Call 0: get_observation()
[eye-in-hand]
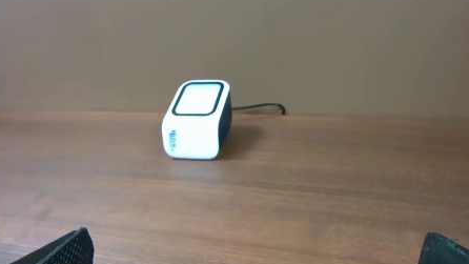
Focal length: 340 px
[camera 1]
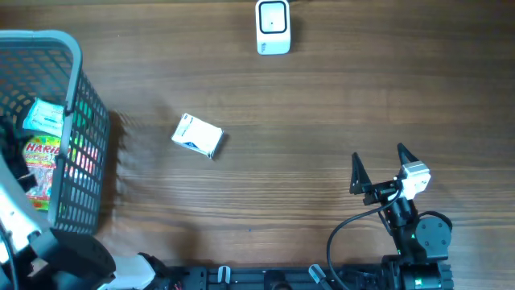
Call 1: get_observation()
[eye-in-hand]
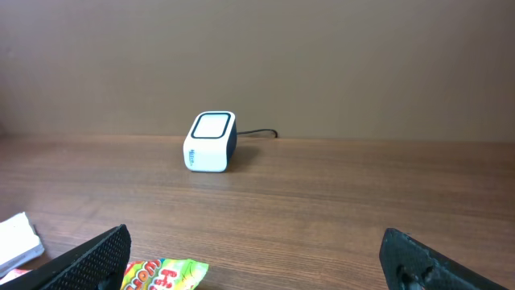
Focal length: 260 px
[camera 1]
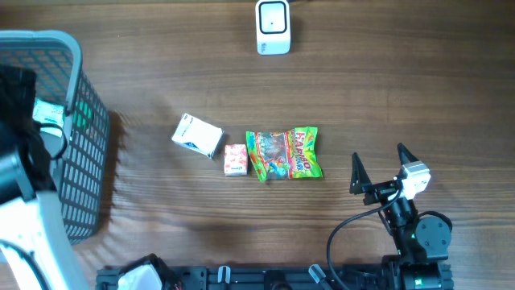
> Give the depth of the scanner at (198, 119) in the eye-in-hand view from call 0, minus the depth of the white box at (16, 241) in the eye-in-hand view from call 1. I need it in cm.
16.5 centimetres
